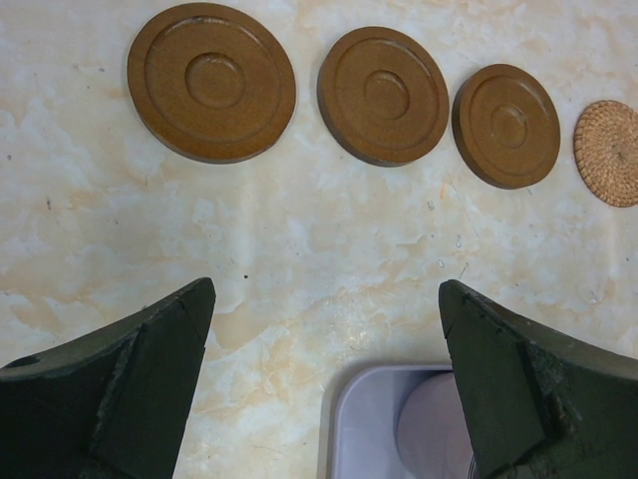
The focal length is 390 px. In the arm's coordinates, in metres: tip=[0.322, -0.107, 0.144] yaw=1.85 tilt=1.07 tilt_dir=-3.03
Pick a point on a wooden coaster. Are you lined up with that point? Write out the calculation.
Wooden coaster: pixel (211, 79)
Going straight down, the gripper lands at: (274, 298)
Error right in the image ≈ -0.049 m
Error up in the image ≈ 0.146 m
Image right, in the arm's axes = (cos(yaw), sin(yaw)) = (cos(1.85), sin(1.85)) = (-0.276, 0.961)
Image up, in the arm's axes = (-sin(yaw), cos(yaw)) = (-0.961, -0.276)
Move = error right × image right + error up × image up = -0.049 × (-0.276, 0.961) + 0.146 × (-0.961, -0.276) = (-0.127, -0.087) m
Target = tip + move = (0.322, -0.107) + (-0.127, -0.087) = (0.195, -0.194) m
Length of the move = √((-0.127)² + (-0.087)²) = 0.154 m
Lined up (within 0.02 m)? 0.154 ≥ 0.02, so no
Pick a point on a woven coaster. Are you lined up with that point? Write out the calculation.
Woven coaster: pixel (605, 137)
Going straight down, the gripper lands at: (274, 298)
Error right in the image ≈ 0.319 m
Error up in the image ≈ 0.157 m
Image right, in the arm's axes = (cos(yaw), sin(yaw)) = (cos(1.85), sin(1.85)) = (-0.276, 0.961)
Image up, in the arm's axes = (-sin(yaw), cos(yaw)) = (-0.961, -0.276)
Move = error right × image right + error up × image up = 0.319 × (-0.276, 0.961) + 0.157 × (-0.961, -0.276) = (-0.239, 0.263) m
Target = tip + move = (0.322, -0.107) + (-0.239, 0.263) = (0.083, 0.156) m
Length of the move = √((-0.239)² + 0.263²) = 0.355 m
Lined up (within 0.02 m)? 0.355 ≥ 0.02, so no
